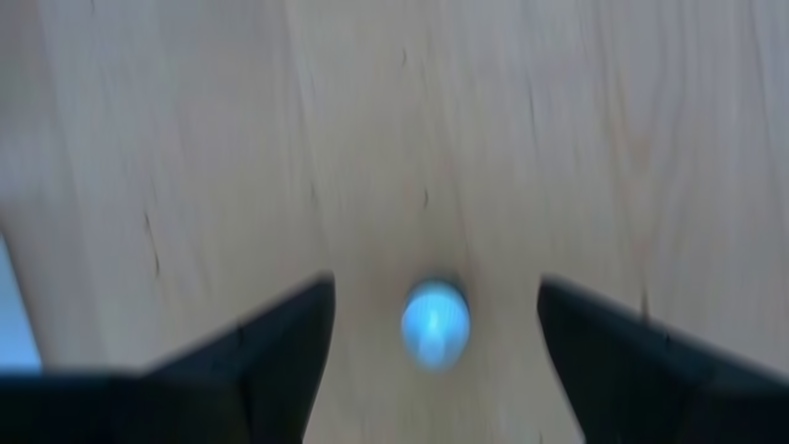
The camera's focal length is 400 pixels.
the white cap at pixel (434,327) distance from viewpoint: 94 mm
